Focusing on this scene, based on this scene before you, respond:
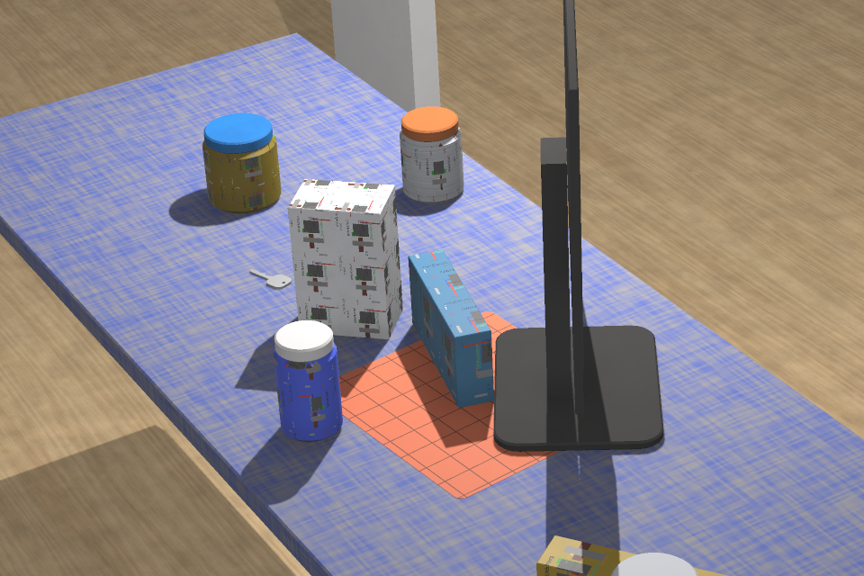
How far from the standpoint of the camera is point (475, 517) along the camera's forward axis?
2.13 m

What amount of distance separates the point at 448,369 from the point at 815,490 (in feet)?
1.32

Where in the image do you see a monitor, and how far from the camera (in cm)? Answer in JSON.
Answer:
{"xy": [608, 350], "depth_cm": 235.1}

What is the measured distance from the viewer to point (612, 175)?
14.825ft

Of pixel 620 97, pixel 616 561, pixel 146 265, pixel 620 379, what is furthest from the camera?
pixel 620 97

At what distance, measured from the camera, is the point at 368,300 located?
2.39 metres

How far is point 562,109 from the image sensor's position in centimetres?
478.5

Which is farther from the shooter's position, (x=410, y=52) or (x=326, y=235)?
(x=410, y=52)

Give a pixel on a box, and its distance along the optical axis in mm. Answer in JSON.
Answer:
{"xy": [451, 328], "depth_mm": 2260}

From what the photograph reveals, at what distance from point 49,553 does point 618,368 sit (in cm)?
148.9

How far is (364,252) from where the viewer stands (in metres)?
2.36

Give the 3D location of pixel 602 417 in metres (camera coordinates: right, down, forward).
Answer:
(0.172, 0.130, 2.246)

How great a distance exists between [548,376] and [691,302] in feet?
6.07

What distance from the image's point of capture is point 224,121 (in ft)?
8.76

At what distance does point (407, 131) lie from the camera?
8.624 feet

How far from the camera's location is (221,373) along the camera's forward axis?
237.1 cm

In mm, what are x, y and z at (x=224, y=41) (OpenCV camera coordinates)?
(-482, -572, 5173)

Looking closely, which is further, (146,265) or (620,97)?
(620,97)

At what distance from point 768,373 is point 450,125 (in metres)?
0.53
